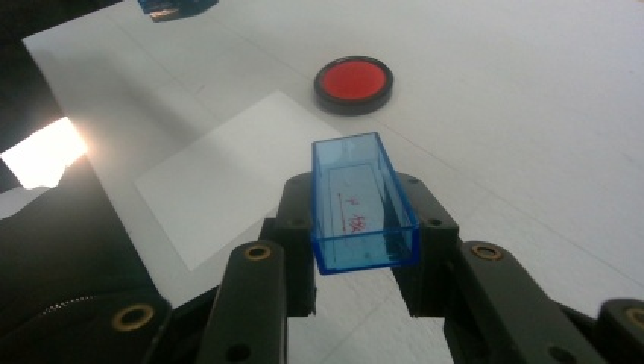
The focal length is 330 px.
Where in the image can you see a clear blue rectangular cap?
[362,205]

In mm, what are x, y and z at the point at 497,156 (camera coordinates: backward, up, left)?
(-234, 17, -125)

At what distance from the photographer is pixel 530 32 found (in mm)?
320

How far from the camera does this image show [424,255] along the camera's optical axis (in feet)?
0.243

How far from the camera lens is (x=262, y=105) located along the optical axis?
0.299m

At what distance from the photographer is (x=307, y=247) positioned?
7.6cm

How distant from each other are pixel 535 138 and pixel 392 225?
0.219m

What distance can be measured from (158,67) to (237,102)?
0.124m

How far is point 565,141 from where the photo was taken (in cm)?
23.5

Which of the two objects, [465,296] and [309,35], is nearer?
[465,296]

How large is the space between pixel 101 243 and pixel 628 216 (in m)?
0.340

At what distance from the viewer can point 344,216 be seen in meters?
0.083

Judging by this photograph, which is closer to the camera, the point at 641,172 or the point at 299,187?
the point at 299,187

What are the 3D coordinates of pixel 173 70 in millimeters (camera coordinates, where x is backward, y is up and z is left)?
(-352, 119, 158)

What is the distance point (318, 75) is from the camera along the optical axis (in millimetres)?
297

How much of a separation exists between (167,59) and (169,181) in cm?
18.1

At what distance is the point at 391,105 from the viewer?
27.9 centimetres

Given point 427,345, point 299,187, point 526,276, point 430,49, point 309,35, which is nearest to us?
point 526,276
